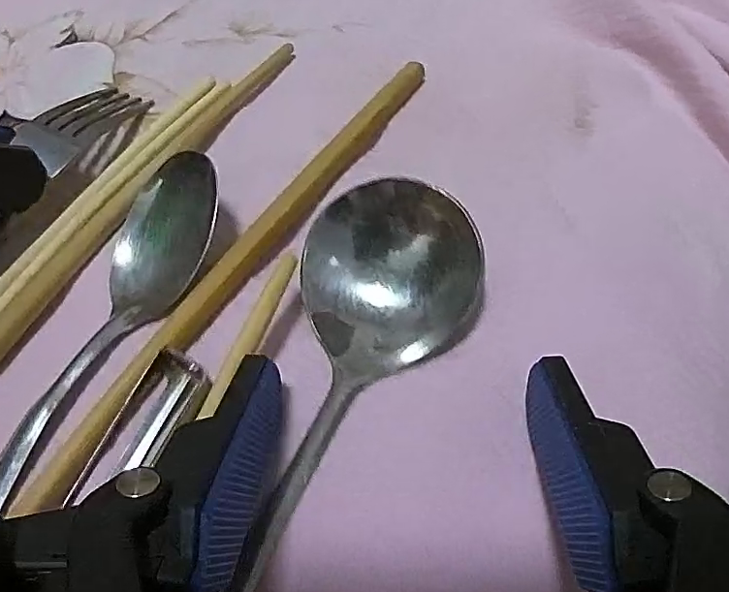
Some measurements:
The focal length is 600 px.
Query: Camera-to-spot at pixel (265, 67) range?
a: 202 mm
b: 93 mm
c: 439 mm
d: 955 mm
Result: a
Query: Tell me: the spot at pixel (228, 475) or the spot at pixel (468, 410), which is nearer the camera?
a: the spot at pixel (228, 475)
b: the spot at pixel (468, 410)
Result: a
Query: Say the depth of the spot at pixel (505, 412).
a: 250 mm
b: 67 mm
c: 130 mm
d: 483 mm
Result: c
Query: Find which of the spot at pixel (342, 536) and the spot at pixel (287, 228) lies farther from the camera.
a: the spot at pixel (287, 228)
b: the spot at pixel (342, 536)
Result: a
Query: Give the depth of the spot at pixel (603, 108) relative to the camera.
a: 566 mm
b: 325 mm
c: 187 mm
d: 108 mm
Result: c
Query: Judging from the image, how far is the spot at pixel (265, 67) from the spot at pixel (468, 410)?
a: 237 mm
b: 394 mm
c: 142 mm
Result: c
